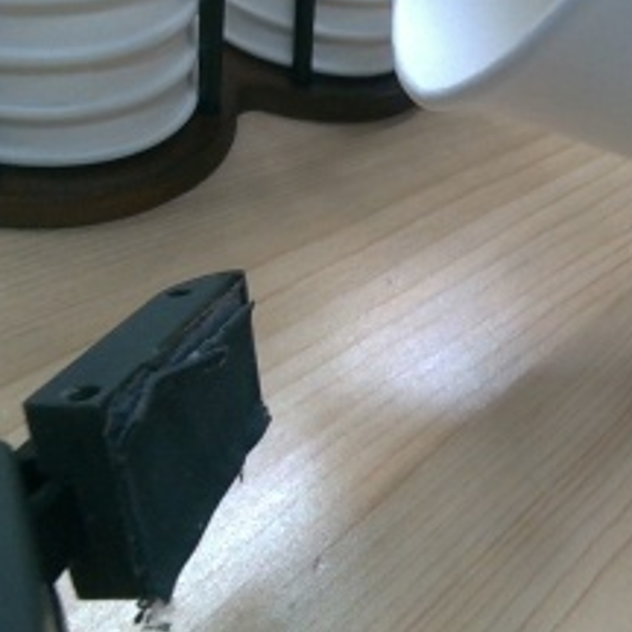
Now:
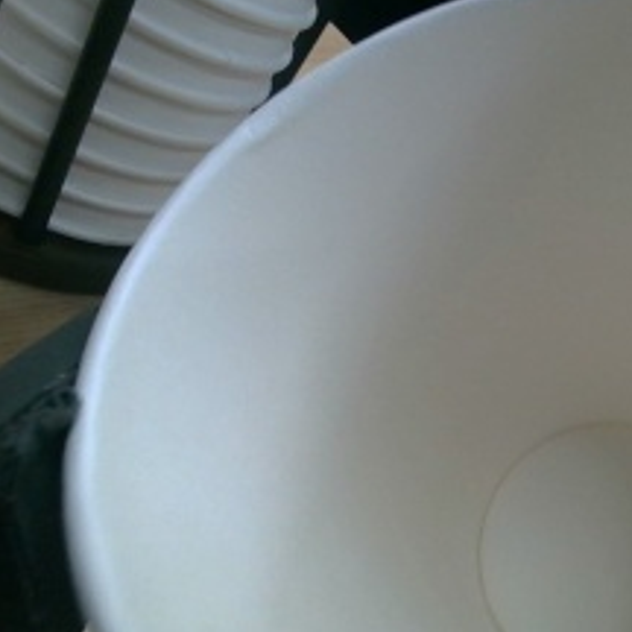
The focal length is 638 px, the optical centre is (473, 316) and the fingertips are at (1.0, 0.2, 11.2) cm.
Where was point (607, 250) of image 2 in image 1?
out of view
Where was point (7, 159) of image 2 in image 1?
[271, 15]
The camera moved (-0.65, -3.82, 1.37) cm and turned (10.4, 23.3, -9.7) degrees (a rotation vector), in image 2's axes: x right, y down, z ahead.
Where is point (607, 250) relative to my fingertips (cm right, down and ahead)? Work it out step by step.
In image 1: out of view, so can't triangulate
Depth ≈ 11.5 cm
Right of the camera = (x - centre x) × depth / focal length = (607 - 473) × 11.5 / 638 = 2.4 cm
Down from the camera = (y - centre y) × depth / focal length = (250 - 316) × 11.5 / 638 = -1.2 cm
From the fingertips = (right, down, depth) - fingertips = (2.4, -1.2, 11.5) - (1.0, 0.2, 11.2) = (1.4, -1.4, 0.3) cm
Between the fingers? maybe
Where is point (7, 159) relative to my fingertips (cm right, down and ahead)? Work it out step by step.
In image 1: (271, 15)
Lens distortion: small
Without the rotation = (271, 15) rotated by (-10.4, -23.3, 9.7) degrees = (15, 41)
Disparity in y = 41 - 159 = -118 px
Pixels from centre = 41 - 316 = -275 px
Depth = (focal length × move down - pixels from centre × move ahead) / disparity = (638 × (-3.82) - (-275) × 1.37) / (-118) = (-2437.16 - (-376.75)) / (-118) = -2060.41 / (-118) = 17.5 cm
Right of the camera ≈ -13.0 cm
Down from the camera ≈ -4.4 cm
From the fingertips = (right, down, depth) - fingertips = (-13.0, -4.4, 17.5) - (1.0, 0.2, 11.2) = (-14.0, -4.6, 6.3) cm
Between the fingers? no
